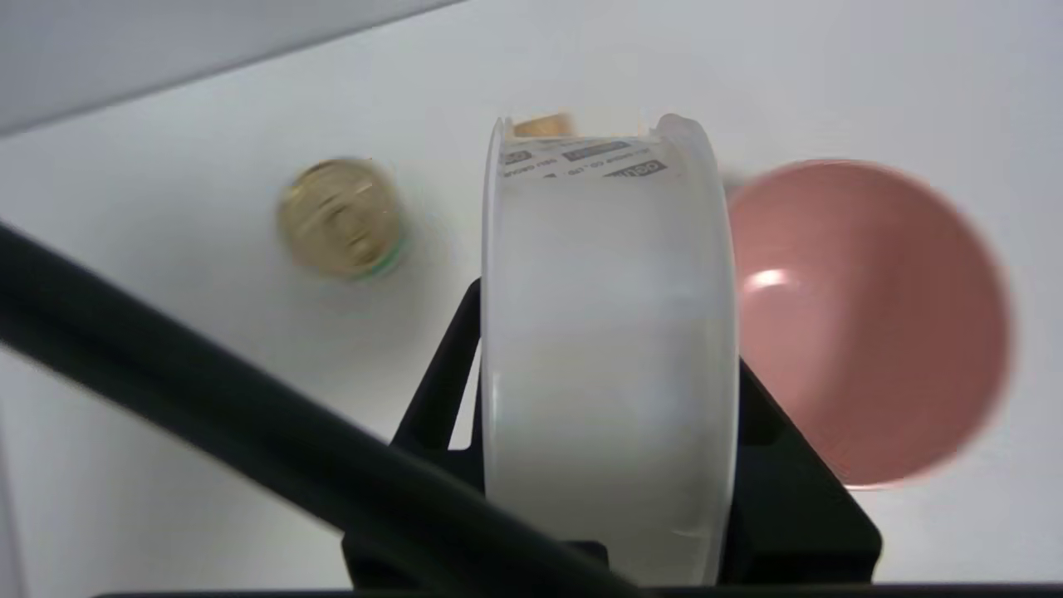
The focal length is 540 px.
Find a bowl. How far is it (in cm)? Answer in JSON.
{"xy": [872, 325], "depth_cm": 29.1}
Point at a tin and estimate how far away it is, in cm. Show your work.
Location: (343, 217)
Opposite edges: (316, 164), (367, 277)
Apparent size = √((367 - 316)² + (277 - 164)²) = 124 px
Real size ≈ 7.0 cm
Depth = focal length × real size / apparent size = 540 × 7.0 / 124 = 30.5 cm
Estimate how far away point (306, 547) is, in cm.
30.5
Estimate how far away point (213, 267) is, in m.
0.331
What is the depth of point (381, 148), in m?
0.337
